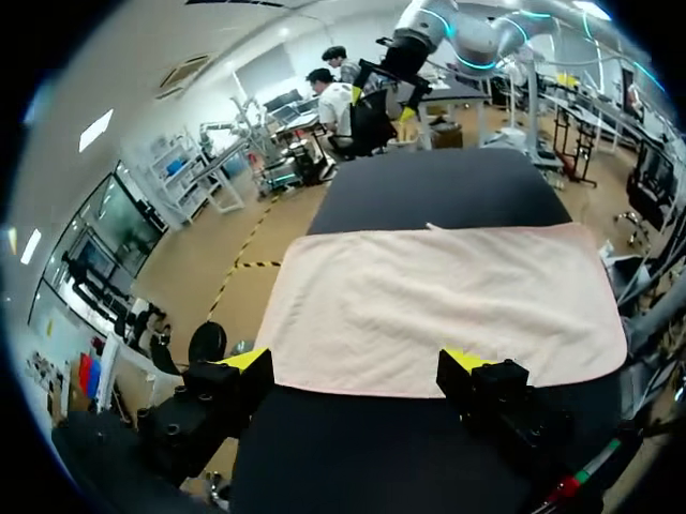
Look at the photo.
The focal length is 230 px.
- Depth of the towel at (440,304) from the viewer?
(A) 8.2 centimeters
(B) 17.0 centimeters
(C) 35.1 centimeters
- C
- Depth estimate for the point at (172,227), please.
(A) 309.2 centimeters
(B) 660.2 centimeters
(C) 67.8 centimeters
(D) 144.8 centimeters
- A
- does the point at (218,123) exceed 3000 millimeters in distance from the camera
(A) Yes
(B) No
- B
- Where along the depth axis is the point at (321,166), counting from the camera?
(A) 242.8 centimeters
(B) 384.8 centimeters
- A
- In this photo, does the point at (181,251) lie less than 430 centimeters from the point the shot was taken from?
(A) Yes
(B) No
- A
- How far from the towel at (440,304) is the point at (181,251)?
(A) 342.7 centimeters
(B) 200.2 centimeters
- A
